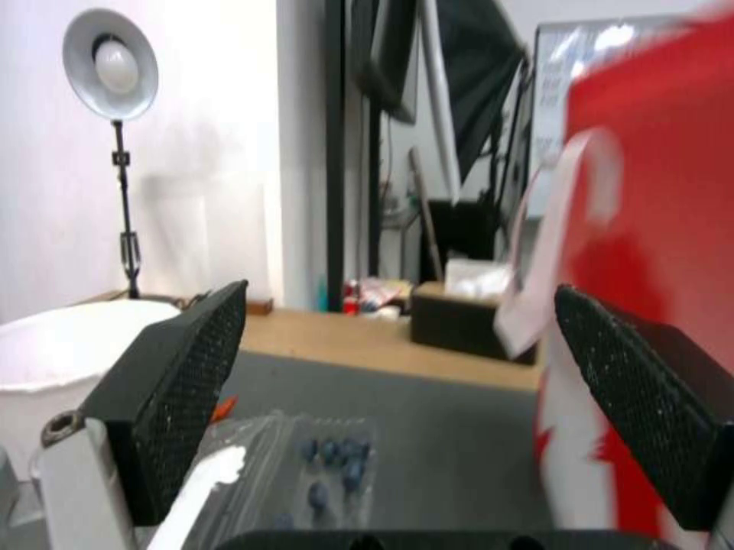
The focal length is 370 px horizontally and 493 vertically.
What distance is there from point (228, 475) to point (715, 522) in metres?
0.403

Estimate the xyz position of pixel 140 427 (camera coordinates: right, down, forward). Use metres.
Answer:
(-0.042, 0.021, 0.068)

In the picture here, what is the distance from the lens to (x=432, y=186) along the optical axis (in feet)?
8.863

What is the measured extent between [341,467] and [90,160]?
931 mm

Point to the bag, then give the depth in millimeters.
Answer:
(657, 190), 172 millimeters

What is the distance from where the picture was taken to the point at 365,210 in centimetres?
142.4

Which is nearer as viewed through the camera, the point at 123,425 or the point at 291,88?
the point at 123,425

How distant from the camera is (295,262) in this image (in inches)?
36.87

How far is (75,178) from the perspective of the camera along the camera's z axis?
0.951m

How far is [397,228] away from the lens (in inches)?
73.93

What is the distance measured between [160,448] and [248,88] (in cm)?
84.1

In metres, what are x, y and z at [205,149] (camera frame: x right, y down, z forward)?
(-0.378, -0.221, 0.861)

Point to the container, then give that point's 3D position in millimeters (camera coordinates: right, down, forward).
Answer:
(306, 465), at (-68, 159, 412)

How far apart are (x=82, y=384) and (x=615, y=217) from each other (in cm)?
45.7

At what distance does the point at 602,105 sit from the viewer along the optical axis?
0.673ft

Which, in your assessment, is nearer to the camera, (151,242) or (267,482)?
(267,482)

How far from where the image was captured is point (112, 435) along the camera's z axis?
0.068 m

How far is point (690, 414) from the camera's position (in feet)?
0.230
